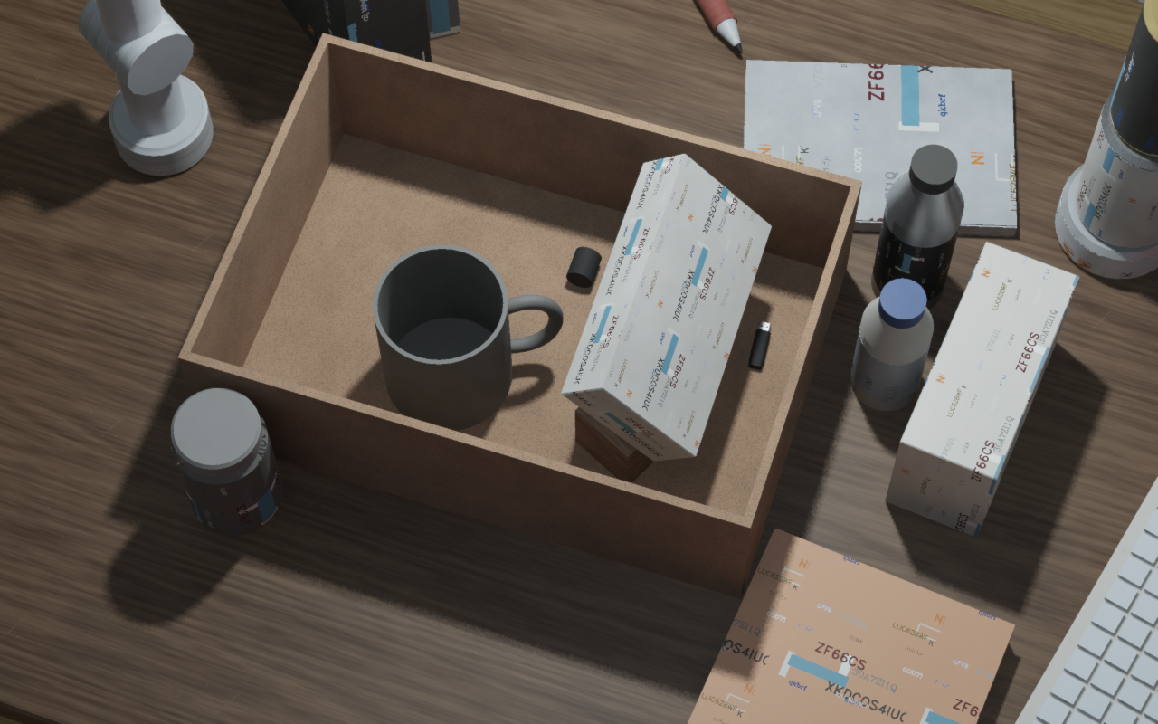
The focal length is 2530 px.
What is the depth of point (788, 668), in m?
1.61
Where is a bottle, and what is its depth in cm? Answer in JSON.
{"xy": [920, 223], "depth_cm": 165.0}
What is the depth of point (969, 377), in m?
1.63
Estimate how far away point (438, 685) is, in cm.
163.6
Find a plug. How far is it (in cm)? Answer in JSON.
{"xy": [760, 346], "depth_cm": 173.5}
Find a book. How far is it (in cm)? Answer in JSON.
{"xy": [888, 128], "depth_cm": 180.7}
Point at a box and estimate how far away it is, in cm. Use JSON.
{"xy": [668, 309], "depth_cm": 162.5}
